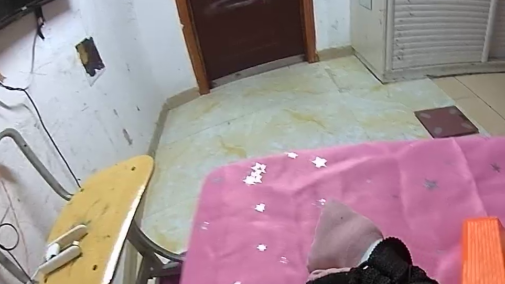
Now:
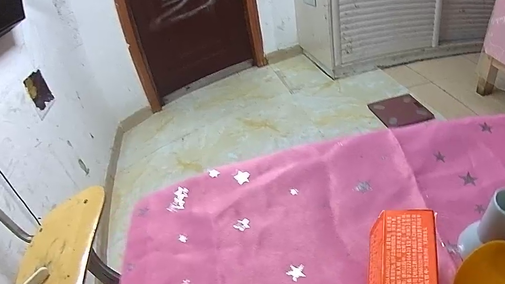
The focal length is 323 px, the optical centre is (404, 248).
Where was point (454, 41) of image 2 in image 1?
[503, 58]
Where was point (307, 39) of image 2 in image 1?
[359, 41]
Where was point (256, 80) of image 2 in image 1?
[306, 75]
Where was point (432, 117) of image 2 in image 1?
[476, 131]
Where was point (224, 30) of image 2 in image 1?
[278, 23]
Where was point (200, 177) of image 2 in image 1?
[278, 157]
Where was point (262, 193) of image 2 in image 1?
[339, 178]
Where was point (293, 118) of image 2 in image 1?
[340, 116]
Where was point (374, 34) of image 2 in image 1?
[426, 44]
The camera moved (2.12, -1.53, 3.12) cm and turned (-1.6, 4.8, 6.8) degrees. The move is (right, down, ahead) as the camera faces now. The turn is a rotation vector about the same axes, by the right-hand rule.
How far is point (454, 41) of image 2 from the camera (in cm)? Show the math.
In image 1: (503, 58)
Lens distortion: too large to triangulate
Depth ≈ 200.2 cm
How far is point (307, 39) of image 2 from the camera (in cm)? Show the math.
In image 1: (359, 41)
Lens distortion: too large to triangulate
Depth ≈ 177.3 cm
